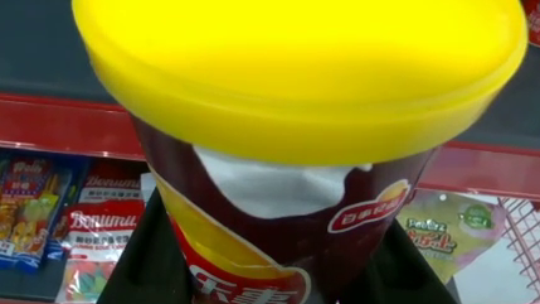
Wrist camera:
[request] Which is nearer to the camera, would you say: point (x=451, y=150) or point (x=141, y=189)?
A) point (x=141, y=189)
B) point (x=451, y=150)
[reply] B
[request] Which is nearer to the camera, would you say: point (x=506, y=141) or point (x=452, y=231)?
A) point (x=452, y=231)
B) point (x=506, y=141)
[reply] B
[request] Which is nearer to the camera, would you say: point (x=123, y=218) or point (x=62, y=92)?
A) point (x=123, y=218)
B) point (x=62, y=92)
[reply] B
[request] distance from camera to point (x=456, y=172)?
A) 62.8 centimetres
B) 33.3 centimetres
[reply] B
